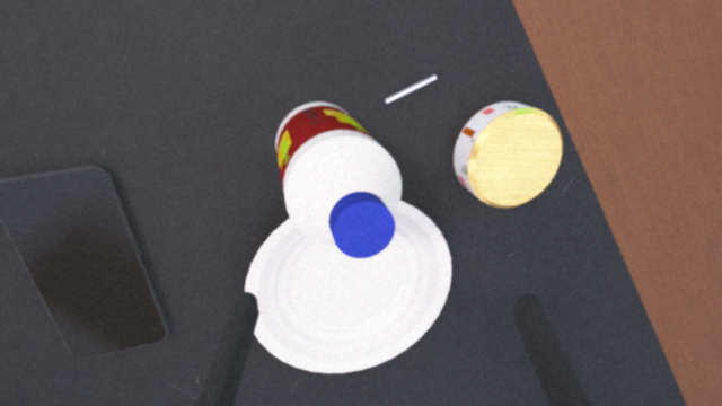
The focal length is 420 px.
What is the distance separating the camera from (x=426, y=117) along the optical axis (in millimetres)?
340

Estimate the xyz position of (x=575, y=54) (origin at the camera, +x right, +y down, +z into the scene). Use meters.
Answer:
(0.596, -0.412, 1.156)

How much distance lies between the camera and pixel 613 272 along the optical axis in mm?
464

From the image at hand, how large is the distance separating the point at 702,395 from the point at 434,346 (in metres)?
2.37

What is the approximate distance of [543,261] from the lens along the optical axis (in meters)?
0.43

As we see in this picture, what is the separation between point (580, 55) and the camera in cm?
116.0

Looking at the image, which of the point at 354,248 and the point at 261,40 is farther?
the point at 261,40

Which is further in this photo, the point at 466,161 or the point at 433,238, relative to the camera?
the point at 433,238

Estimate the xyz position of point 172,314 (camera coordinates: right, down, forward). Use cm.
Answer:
(-16.2, 9.5, 35.6)

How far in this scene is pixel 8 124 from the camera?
274 millimetres

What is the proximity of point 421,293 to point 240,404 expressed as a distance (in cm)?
21.1

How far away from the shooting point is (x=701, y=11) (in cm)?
119.4

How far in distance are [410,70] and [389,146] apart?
61 mm

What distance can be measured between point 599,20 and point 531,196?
1.05m

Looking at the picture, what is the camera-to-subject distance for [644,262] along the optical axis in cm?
155.4

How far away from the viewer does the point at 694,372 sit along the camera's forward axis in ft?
6.33

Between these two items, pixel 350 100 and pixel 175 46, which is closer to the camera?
pixel 175 46
